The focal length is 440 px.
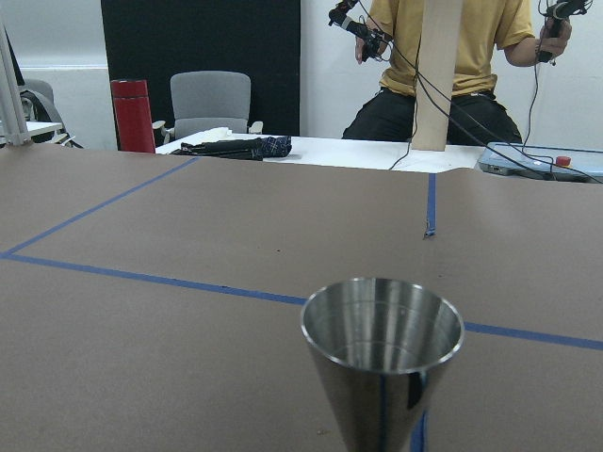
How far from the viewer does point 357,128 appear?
1.536 metres

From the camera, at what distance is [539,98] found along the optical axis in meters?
2.268

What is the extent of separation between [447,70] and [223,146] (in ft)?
2.044

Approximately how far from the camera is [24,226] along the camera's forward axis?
502mm

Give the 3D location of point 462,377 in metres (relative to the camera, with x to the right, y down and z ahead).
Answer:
(0.100, 0.093, 0.273)

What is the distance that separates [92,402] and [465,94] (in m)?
1.577

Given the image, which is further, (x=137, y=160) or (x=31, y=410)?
(x=137, y=160)

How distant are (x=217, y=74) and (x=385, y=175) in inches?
76.55

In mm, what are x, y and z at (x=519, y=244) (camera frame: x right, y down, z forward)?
(222, 16, 447)

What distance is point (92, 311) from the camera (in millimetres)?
344

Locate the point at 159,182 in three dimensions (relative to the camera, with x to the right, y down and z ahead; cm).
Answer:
(-21.1, -6.9, 64.9)

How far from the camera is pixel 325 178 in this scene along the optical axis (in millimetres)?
663

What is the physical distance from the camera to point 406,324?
151mm

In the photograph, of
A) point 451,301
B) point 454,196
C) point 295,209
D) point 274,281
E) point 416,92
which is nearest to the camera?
point 451,301

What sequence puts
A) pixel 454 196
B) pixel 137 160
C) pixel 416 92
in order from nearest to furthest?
pixel 454 196
pixel 137 160
pixel 416 92

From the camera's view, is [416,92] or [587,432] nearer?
[587,432]

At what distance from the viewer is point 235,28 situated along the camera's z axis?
235.6 centimetres

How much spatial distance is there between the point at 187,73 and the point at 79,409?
2357mm

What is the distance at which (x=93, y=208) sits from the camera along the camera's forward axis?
55.3 cm

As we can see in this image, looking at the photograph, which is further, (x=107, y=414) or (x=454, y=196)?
(x=454, y=196)

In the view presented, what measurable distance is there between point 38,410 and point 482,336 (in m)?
0.287

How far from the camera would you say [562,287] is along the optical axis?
1.211 feet

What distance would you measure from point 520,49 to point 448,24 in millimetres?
527
